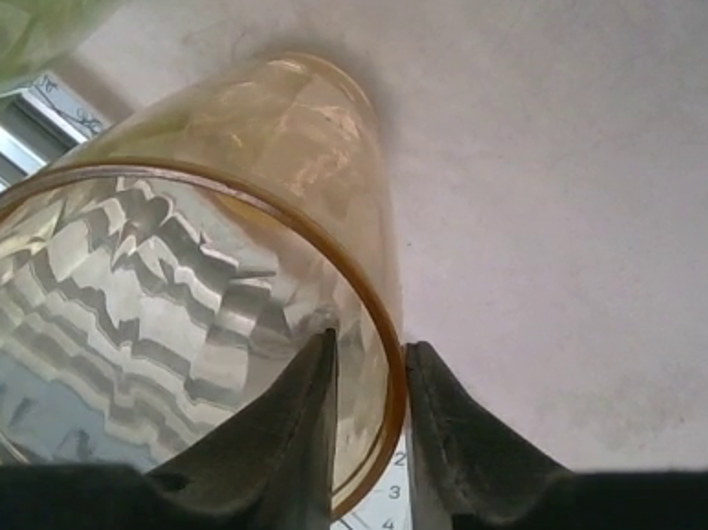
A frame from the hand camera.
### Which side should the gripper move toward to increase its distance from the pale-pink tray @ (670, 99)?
left

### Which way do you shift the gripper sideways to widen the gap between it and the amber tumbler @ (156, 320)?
right

